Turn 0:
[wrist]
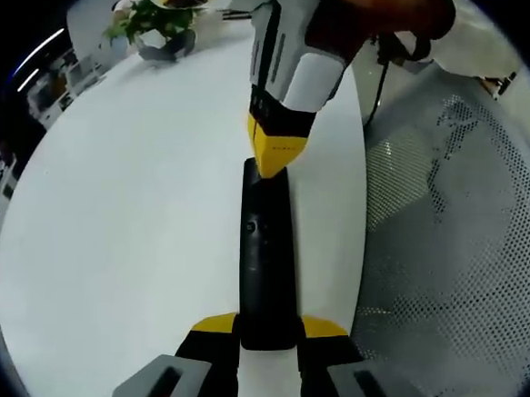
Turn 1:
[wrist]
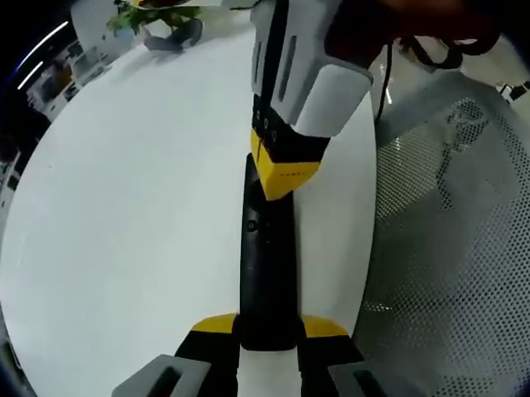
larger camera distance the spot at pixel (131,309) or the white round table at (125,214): The white round table at (125,214).
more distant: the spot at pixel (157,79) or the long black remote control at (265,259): The spot at pixel (157,79).
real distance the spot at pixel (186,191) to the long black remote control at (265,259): 94 millimetres.
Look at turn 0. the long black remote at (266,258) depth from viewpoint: 113 millimetres.
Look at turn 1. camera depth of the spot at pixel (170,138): 195 millimetres.
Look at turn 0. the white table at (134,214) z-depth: 156 millimetres.
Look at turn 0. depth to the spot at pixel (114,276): 125 millimetres.
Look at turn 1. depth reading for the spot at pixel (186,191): 161 millimetres.
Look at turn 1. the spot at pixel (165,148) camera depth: 188 millimetres.
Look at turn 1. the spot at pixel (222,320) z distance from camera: 81 millimetres.
